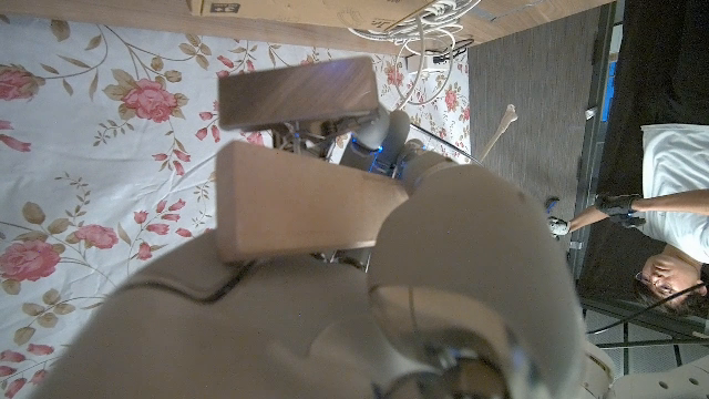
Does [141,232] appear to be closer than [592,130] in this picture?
Yes

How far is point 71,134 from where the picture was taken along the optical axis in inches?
12.90

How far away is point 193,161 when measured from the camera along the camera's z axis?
1.377 feet

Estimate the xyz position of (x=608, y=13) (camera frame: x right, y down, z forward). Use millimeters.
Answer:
(1344, -966, 1328)

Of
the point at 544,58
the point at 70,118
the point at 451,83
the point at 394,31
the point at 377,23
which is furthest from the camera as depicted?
the point at 544,58

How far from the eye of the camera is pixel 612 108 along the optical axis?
4.565 feet

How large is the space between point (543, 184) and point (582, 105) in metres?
0.492

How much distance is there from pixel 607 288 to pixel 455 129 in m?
1.674

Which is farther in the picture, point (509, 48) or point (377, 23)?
point (509, 48)

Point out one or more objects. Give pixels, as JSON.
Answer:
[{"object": "stick", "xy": [299, 200]}]

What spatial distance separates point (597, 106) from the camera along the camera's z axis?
4.752ft

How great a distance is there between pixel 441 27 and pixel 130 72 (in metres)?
0.533

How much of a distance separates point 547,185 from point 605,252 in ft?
1.730

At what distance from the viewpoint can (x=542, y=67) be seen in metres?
1.555

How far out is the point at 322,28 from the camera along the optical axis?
0.451m

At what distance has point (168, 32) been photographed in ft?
1.234

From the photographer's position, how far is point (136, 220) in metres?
0.383

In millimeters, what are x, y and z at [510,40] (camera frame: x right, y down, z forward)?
(990, -1015, 1614)
